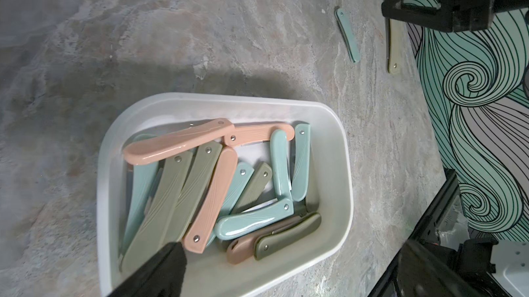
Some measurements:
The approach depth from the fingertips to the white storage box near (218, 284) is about 52 millimetres.
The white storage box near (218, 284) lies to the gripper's left.
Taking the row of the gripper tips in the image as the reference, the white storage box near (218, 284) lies below it.
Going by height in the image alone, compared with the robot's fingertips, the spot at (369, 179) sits higher.
